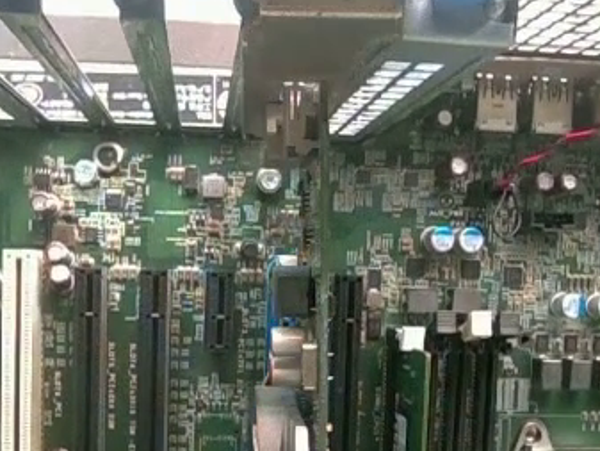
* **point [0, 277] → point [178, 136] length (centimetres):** 7.2
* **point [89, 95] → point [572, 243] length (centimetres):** 16.3
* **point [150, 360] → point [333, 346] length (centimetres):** 5.9
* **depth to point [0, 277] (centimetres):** 21.6
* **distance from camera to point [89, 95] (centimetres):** 18.1
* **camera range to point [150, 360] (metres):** 0.219
